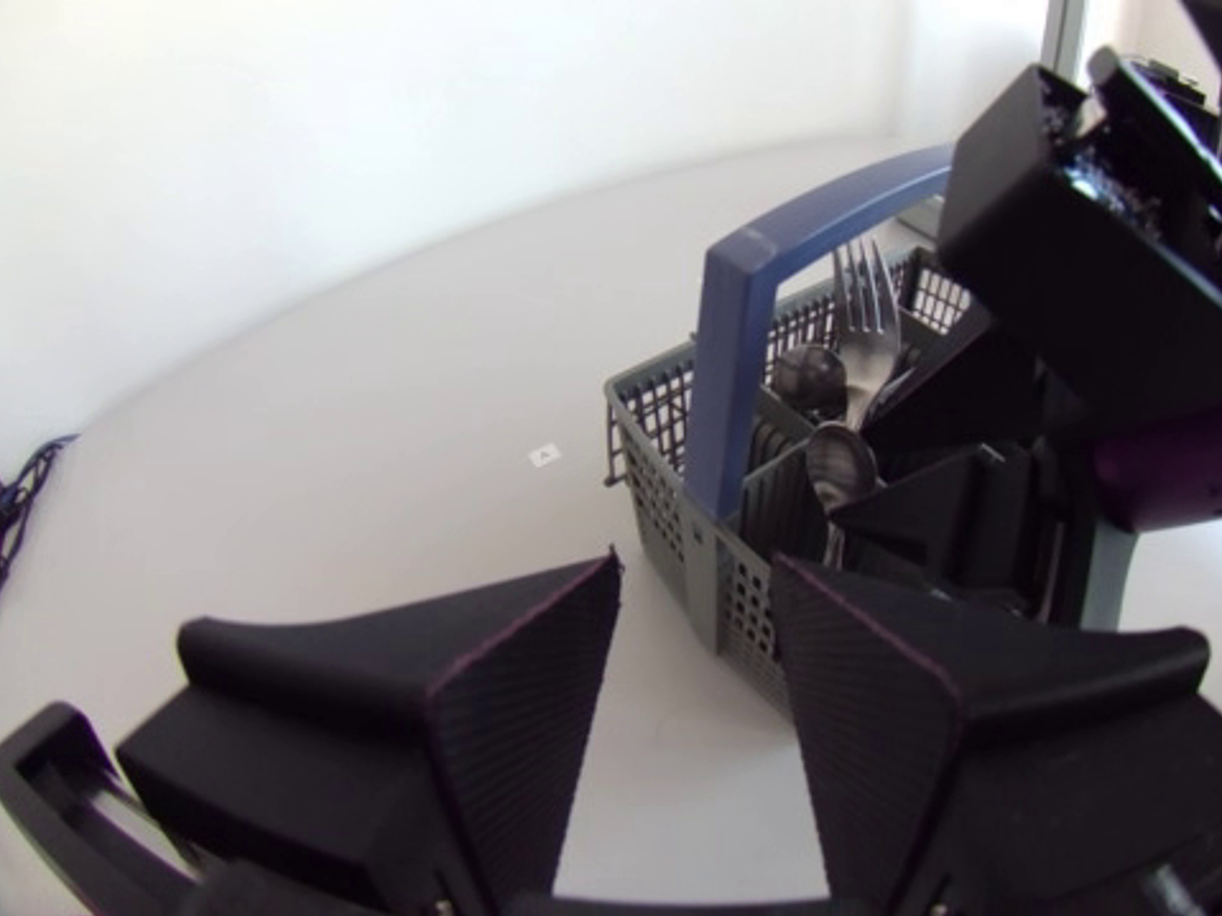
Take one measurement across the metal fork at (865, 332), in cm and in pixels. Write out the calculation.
Actual span ≈ 2.5 cm
Edges: (836, 336), (900, 329)
Apparent span = √((900 - 836)² + (336 - 329)²) = 64 px
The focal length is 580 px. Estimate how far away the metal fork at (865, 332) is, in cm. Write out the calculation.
Distance from the camera = focal length · actual span / apparent span = 580 · 2.5 / 64 = 22.7 cm
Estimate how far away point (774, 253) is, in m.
0.13
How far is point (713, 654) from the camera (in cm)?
26.4
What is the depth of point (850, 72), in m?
0.80
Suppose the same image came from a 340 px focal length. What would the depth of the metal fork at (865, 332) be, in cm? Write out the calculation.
Distance from the camera = focal length · actual span / apparent span = 340 · 2.5 / 64 = 13.3 cm
